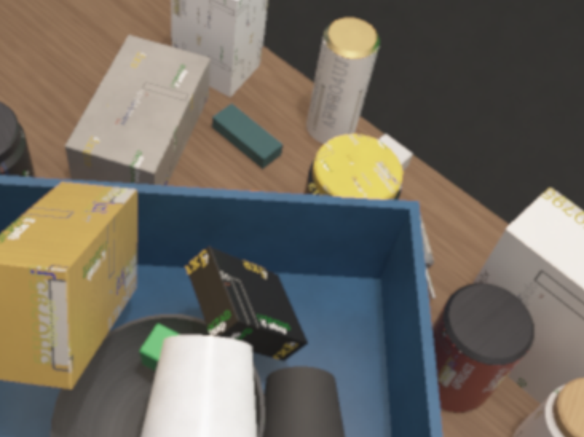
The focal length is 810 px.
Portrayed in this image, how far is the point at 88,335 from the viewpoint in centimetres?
56.6

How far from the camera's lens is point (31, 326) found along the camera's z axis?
523 mm

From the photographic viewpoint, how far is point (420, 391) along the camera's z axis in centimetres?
61.9

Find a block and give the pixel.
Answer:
[248,136]

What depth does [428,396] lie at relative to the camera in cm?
59.9

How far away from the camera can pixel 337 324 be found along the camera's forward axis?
0.757m

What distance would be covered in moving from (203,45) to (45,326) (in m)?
0.435

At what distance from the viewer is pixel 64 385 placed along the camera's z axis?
536 millimetres

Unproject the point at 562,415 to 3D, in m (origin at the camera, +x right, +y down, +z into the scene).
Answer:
(0.206, 0.150, 0.625)

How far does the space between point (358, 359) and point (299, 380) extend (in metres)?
0.111

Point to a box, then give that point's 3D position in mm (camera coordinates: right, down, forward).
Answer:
[139, 115], at (-150, -101, 800)

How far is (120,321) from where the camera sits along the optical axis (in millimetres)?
732

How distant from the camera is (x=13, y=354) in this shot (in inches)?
20.94

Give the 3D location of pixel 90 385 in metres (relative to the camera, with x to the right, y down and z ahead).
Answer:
(-0.169, 0.140, 0.665)
